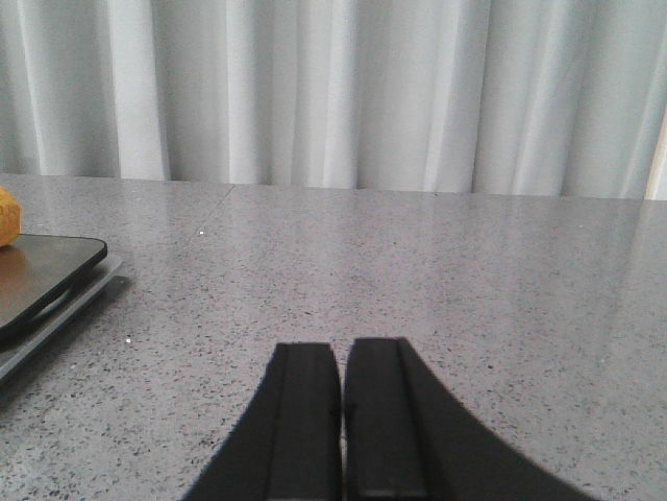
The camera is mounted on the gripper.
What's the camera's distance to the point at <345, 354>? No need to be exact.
Looks like 319 millimetres.
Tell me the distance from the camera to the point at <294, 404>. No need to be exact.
Approximately 84 millimetres.
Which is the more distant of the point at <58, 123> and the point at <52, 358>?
I think the point at <58, 123>.
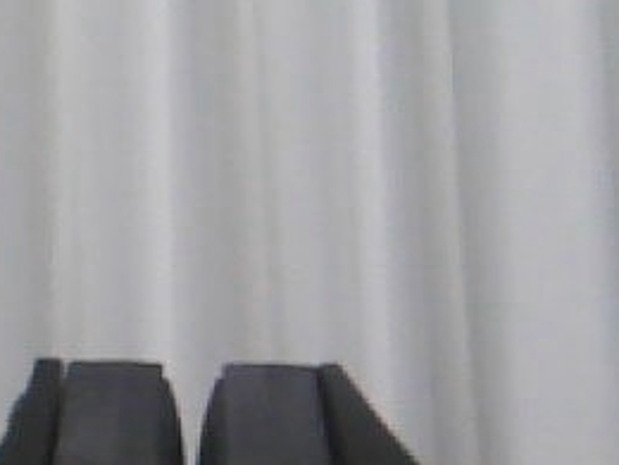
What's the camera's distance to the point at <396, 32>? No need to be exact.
Looks like 782 millimetres.
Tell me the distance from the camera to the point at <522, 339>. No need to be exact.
Approximately 791 millimetres.
